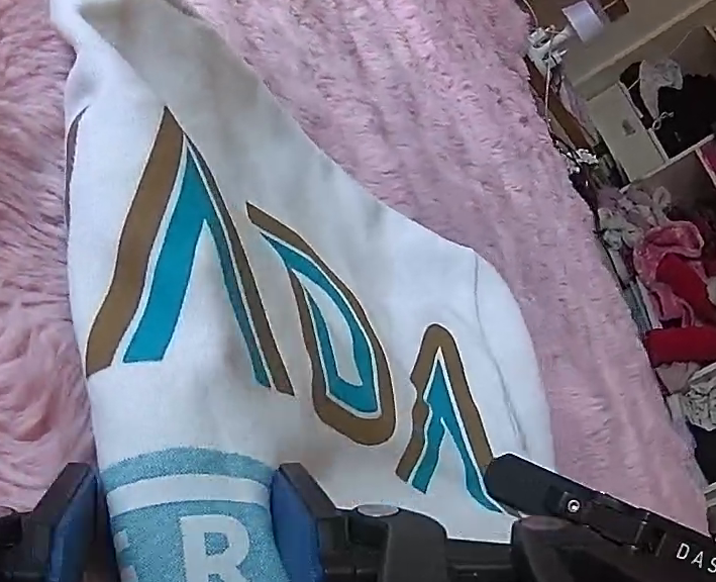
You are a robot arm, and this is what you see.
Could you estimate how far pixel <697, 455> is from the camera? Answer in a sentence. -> Looking through the camera, pixel <697, 455> is about 212 centimetres away.
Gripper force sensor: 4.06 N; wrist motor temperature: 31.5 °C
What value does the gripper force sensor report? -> 4.06 N
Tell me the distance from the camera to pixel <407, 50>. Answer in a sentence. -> Pixel <407, 50> is at a depth of 66 centimetres.
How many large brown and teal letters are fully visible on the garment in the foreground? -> Three letters
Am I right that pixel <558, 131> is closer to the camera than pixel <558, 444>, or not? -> No
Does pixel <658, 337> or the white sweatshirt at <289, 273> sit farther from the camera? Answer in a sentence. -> Between pixel <658, 337> and the white sweatshirt at <289, 273>, the object deeper in the scene is pixel <658, 337>.
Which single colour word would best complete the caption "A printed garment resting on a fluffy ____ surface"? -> Pink
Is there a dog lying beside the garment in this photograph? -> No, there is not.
